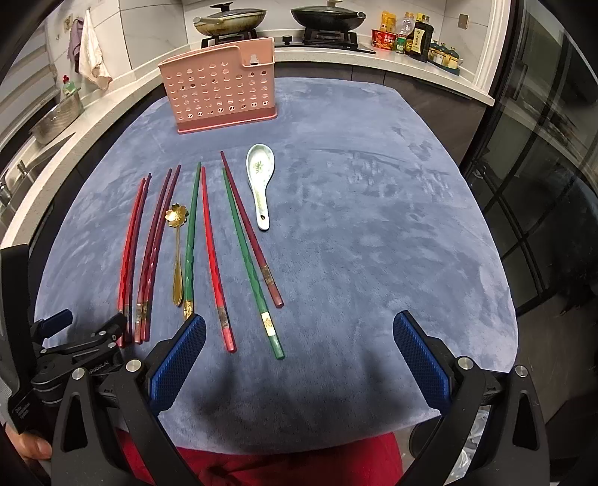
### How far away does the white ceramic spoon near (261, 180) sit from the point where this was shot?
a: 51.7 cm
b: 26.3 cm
b

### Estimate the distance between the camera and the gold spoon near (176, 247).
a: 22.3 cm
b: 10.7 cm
a

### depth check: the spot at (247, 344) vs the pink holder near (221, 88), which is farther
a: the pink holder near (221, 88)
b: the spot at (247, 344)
a

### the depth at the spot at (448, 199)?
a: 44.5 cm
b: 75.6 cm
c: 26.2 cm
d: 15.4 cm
c

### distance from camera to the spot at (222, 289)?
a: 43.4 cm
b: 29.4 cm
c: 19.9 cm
c

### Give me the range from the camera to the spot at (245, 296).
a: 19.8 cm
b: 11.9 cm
a

